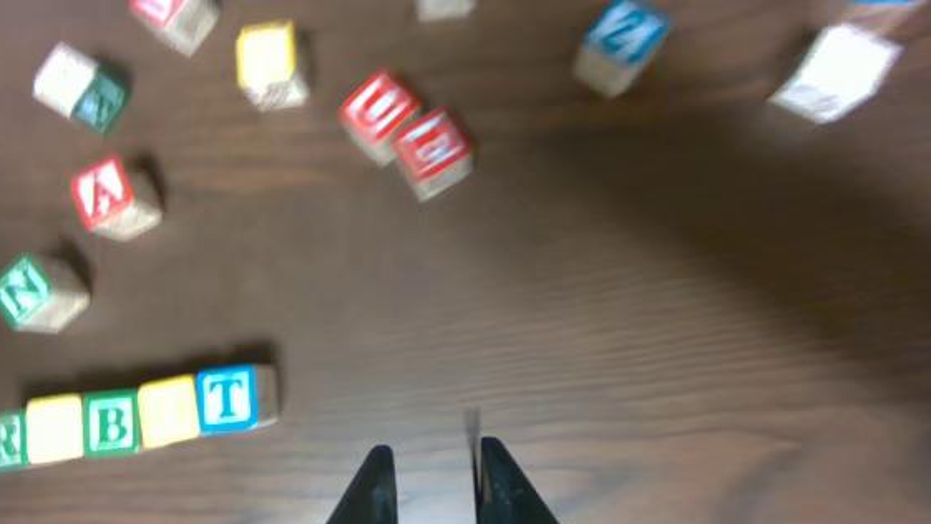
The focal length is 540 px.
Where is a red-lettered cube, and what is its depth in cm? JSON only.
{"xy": [384, 106], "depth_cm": 28.0}
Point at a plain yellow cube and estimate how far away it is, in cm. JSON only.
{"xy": [170, 425], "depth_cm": 26.8}
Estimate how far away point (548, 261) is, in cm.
29.1
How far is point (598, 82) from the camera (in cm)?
29.8
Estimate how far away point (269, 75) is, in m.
0.290
